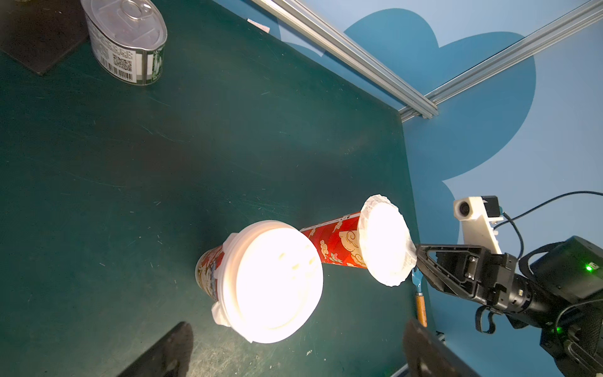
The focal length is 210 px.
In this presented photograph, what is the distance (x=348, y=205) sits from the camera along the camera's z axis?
0.495m

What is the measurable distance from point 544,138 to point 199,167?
76.0 cm

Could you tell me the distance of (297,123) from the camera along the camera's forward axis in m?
0.437

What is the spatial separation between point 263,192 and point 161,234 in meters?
0.160

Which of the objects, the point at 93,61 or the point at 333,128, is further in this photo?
the point at 333,128

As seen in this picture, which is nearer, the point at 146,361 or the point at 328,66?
the point at 146,361

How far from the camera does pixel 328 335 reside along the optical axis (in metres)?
0.405

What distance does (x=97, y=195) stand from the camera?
23.9 cm

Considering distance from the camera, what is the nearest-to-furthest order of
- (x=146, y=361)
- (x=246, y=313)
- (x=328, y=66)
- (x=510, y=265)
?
(x=146, y=361)
(x=246, y=313)
(x=510, y=265)
(x=328, y=66)

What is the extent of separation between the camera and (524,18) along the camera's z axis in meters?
0.464

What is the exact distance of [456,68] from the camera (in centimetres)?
58.7

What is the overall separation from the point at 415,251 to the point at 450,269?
46mm

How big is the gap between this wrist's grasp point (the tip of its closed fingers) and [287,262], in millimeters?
77

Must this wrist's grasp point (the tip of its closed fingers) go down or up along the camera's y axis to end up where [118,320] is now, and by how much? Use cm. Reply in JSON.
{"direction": "down", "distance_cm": 7.1}

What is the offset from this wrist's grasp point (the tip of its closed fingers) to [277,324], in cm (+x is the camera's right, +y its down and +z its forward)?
(-1.5, 3.6, 6.6)

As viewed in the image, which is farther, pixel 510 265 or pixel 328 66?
pixel 328 66

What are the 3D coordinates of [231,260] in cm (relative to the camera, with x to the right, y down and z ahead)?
(-4.8, 3.9, 15.2)

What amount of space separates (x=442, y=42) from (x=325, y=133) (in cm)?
36.0

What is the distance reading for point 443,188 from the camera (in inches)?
25.64

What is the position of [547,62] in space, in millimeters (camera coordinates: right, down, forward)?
(590, -313, 499)

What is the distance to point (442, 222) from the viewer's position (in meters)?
0.652

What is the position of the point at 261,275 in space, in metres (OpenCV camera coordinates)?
(-0.027, 0.051, 0.158)

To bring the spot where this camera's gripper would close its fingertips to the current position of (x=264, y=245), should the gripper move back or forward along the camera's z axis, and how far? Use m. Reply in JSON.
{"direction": "forward", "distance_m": 0.068}

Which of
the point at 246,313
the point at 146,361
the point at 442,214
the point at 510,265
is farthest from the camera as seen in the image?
the point at 442,214

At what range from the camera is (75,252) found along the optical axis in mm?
222

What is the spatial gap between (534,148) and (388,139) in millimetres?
331

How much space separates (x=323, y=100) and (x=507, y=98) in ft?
1.608
